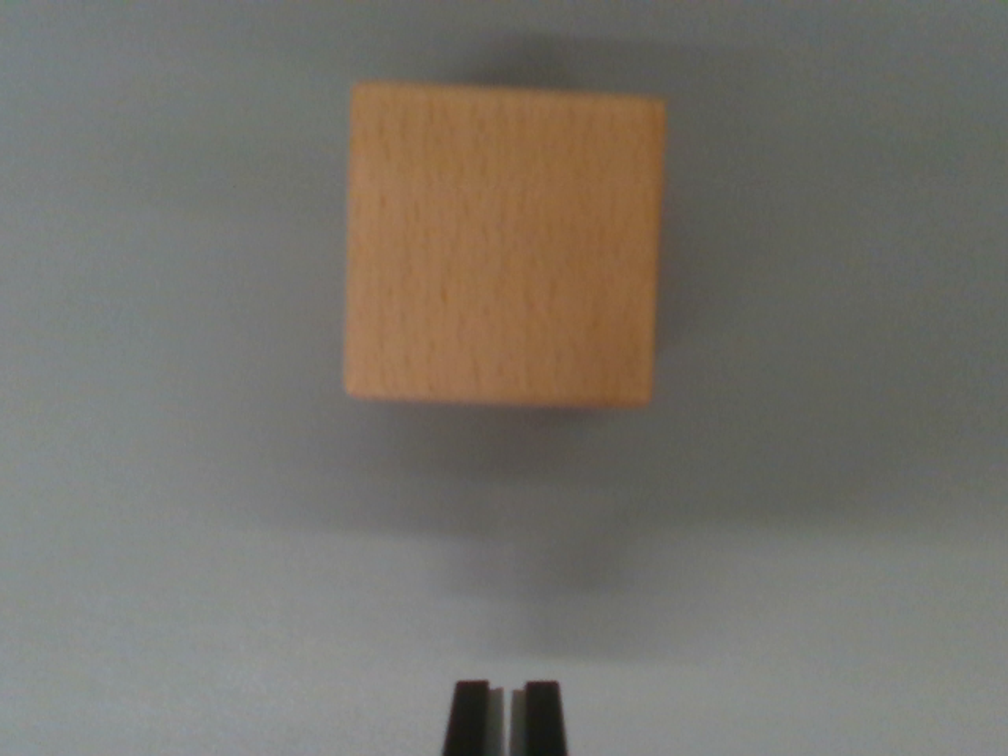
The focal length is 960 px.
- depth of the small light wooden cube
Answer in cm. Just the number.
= 13.4
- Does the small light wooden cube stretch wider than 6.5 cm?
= no
